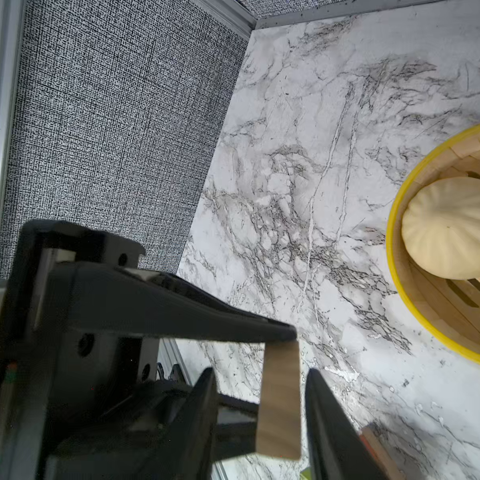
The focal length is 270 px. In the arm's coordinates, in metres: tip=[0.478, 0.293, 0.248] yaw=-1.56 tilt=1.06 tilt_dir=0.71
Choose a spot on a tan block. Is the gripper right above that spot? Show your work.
Tan block: at (279, 402)
Spot straight below the gripper: (264, 382)
Gap right in the picture ~ 0.007 m
Gap up in the picture ~ -0.005 m
Picture right, in the arm's axes = (cos(yaw), sin(yaw)) = (cos(-1.56), sin(-1.56)) = (0.011, -1.000)
Picture up, in the arm's axes = (-sin(yaw), cos(yaw)) = (1.000, 0.011)
Move = gap right * picture right + gap up * picture up = 0.007 * (0.011, -1.000) + (-0.005) * (1.000, 0.011) = (-0.005, -0.007) m
Target = tip + move = (0.478, 0.293) + (-0.005, -0.007) = (0.473, 0.286) m
Length of the move = sqrt((-0.005)**2 + (-0.007)**2) = 0.009 m
Lined up (within 0.02 m)? 0.009 < 0.02, so yes
